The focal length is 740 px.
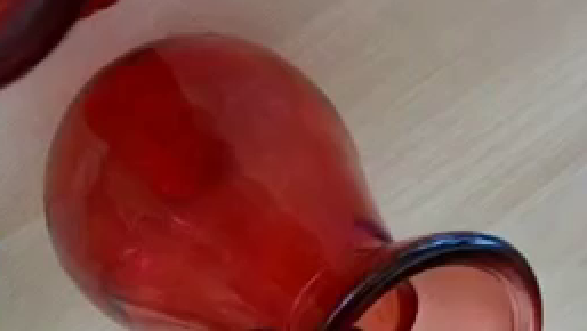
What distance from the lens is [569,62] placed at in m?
0.215

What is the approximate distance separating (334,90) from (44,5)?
0.138m

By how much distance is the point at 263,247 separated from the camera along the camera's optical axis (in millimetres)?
115

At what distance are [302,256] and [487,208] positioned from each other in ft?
0.424

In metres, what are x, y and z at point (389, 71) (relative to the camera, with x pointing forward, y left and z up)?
(0.201, -0.025, 0.024)

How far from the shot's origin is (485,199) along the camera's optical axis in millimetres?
226

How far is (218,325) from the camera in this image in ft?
0.382

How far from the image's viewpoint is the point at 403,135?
0.687ft

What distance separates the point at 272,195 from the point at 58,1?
6.3 centimetres

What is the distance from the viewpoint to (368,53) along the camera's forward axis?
0.646 ft

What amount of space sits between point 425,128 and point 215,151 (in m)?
0.094

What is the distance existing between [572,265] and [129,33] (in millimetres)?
212

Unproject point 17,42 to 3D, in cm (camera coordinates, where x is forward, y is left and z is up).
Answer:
(6.5, 2.5, 1.1)

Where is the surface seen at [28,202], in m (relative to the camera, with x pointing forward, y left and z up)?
(0.185, 0.068, -0.009)

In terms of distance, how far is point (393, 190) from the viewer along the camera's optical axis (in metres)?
0.215

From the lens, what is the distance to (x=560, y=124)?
222mm

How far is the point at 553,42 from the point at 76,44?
0.419 feet

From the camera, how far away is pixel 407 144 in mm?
211
